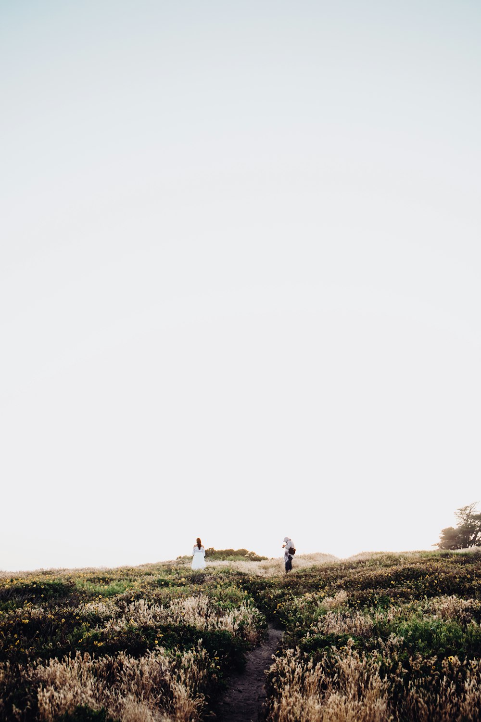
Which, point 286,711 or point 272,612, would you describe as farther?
point 272,612

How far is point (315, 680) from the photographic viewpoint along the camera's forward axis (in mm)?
5383

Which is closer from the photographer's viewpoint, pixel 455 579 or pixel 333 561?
pixel 455 579

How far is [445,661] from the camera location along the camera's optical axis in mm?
5574

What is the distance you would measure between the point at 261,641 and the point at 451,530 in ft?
110

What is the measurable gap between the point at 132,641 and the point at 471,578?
33.9ft

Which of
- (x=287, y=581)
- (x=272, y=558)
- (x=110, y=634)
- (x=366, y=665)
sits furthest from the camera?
(x=272, y=558)

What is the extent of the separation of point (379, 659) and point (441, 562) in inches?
459

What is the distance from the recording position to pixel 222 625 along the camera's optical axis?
823 centimetres

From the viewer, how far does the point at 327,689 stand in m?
5.45

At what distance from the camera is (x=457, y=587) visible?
416 inches

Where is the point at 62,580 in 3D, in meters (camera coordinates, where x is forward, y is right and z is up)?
(14.32, -6.90, -8.50)

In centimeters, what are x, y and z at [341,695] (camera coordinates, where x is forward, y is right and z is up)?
(514, 141, -464)

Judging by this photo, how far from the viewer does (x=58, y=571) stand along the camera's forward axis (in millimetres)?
21688

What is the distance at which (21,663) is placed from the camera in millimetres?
6215

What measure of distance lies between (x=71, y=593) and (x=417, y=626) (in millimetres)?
10514

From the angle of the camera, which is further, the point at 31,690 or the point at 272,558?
the point at 272,558

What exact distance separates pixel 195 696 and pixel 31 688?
7.70 ft

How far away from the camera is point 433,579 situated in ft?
38.6

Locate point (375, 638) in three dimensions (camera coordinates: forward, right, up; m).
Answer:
(7.20, 2.64, -5.40)

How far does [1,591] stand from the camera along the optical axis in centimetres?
1173

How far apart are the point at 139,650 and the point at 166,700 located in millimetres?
1941

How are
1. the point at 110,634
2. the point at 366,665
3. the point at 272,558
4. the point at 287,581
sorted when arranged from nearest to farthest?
1. the point at 366,665
2. the point at 110,634
3. the point at 287,581
4. the point at 272,558
